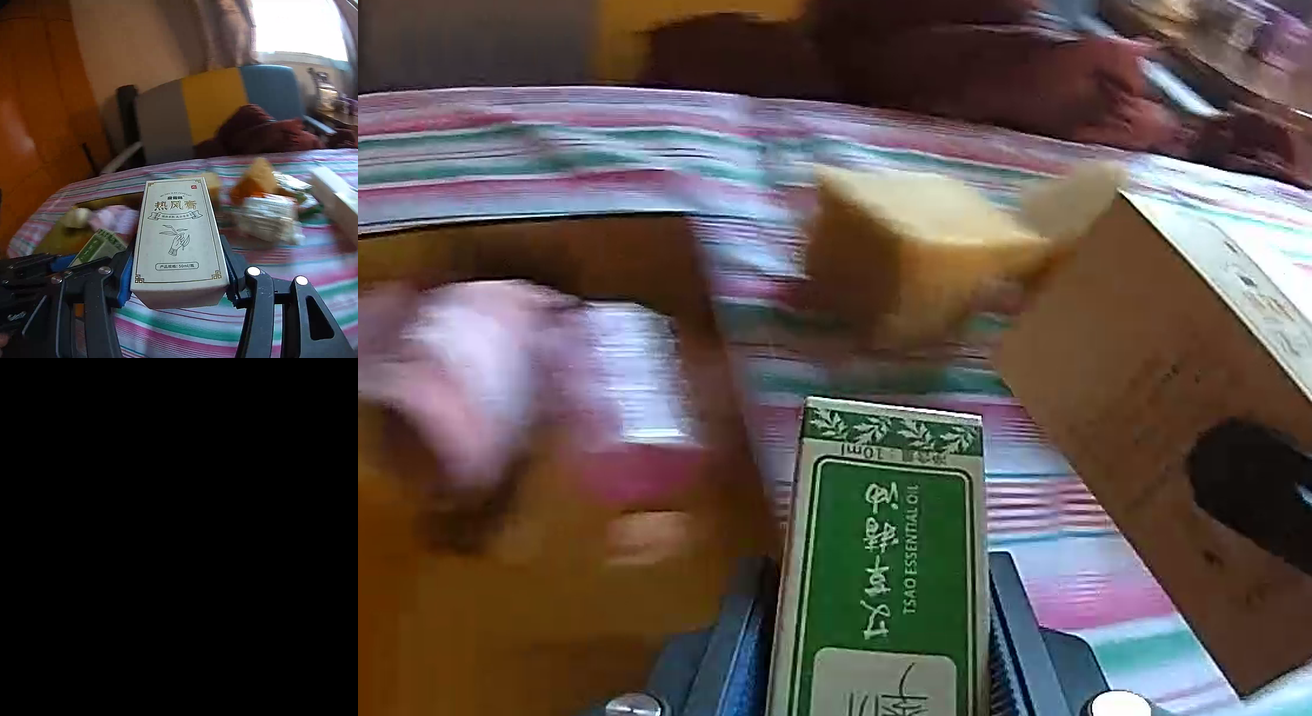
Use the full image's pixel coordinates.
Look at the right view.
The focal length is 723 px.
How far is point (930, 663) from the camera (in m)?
0.093
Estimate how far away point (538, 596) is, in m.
0.199
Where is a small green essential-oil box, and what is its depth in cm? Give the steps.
Position in the image: (883, 606)
Opposite edges: (779, 612), (989, 633)
Size in the image = √((989 - 779)² + (633 - 612)²) = 211 px
Physical size ≈ 2.9 cm
Depth = focal length · physical size / size in the image = 723 · 2.9 / 211 = 9.9 cm
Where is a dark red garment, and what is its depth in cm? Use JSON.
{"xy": [971, 31], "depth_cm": 49.4}
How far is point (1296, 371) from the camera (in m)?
0.137
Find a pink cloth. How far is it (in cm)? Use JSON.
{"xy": [465, 360], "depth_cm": 19.1}
